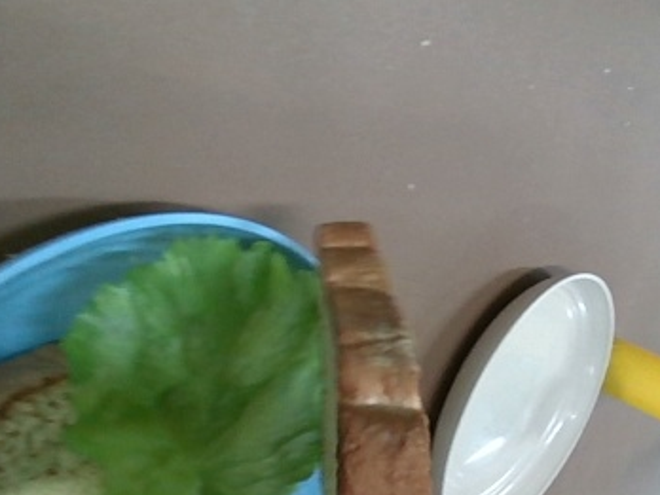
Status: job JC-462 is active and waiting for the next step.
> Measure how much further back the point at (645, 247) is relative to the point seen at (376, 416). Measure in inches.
18.1
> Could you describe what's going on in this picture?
A blue dish holds a green lettuce leaf and what looks like a piece of bread, with a brown-crusted slice of bread standing at its right edge. To the right is a pale pan with a yellow handle, all on a plain greyish-brown surface.
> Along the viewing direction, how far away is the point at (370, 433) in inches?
5.5
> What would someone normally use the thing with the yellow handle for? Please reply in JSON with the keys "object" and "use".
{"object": "pan", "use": "cooking or frying food"}
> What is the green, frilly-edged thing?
It is a lettuce leaf.
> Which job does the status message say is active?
Job JC-462
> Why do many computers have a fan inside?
The fan moves air through the computer to keep its parts from overheating.
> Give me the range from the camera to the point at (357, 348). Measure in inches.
6.4
